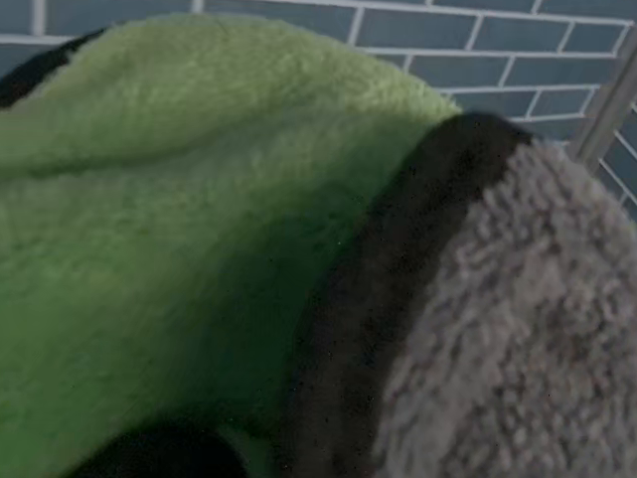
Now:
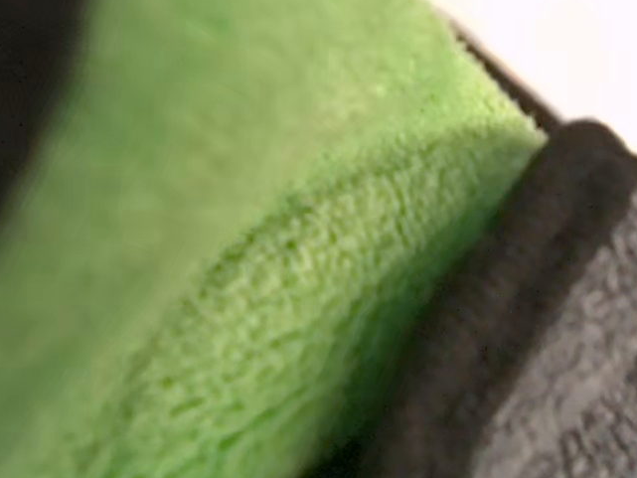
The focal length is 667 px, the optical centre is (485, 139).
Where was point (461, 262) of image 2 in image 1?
moved
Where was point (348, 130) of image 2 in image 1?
moved
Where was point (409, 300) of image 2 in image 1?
moved
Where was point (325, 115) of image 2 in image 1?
moved
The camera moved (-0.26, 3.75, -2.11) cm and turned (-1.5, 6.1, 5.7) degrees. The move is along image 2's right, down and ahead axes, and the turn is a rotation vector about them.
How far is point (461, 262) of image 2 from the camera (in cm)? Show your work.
Same point in image 1: it moved, so can't triangulate
Depth ≈ 6.3 cm
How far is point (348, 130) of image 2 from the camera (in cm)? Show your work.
Same point in image 1: it moved, so can't triangulate
Depth ≈ 6.2 cm
